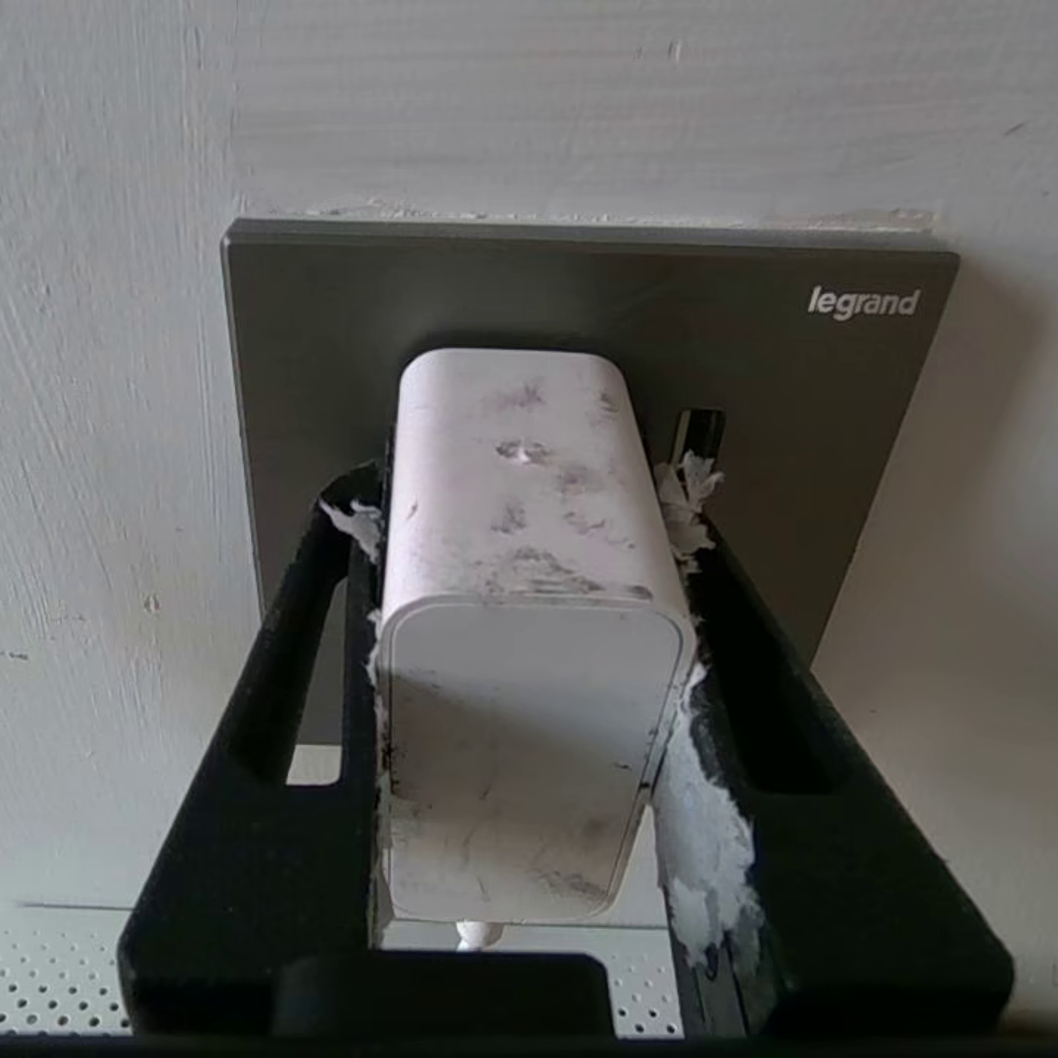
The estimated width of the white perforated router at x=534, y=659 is 2.8 cm.
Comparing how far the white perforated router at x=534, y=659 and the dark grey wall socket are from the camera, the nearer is the white perforated router.
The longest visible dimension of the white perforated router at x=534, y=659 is 6.7 cm.
